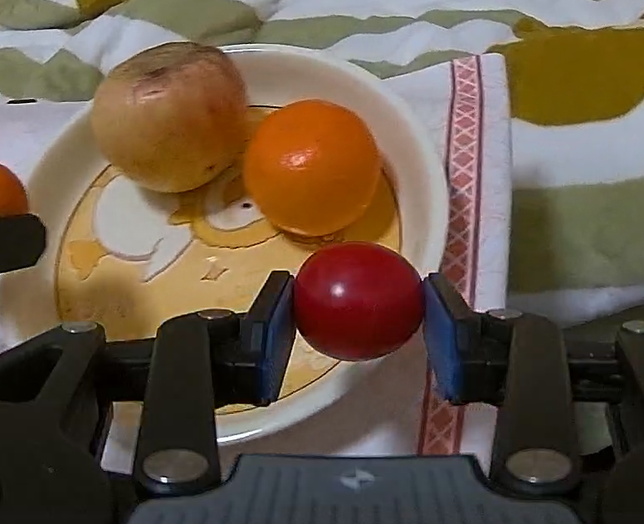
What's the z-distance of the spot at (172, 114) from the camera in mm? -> 244mm
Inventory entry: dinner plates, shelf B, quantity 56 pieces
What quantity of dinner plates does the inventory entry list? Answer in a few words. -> 56 pieces
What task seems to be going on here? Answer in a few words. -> Moving fruit with a gripper
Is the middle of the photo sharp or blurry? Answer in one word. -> Sharp
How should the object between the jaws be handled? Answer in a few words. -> Grip gently to avoid crushing it
